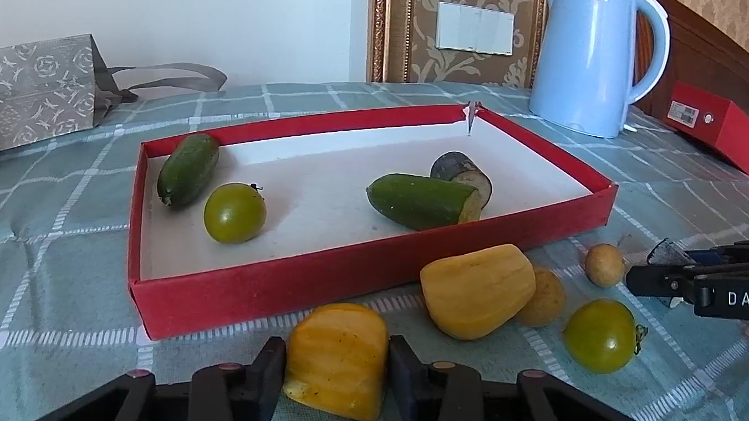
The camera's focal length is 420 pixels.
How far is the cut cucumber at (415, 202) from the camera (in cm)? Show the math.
Real size ~ 7.0 cm
Edge pixels: (367, 195), (480, 212)
Size in the image = sqrt((480 - 367)**2 + (212 - 195)**2) = 114 px
Distance = focal length * real size / size in the image = 420 * 7.0 / 114 = 25.8 cm
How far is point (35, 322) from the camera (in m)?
0.174
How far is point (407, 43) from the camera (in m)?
0.669
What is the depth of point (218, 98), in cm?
52.1
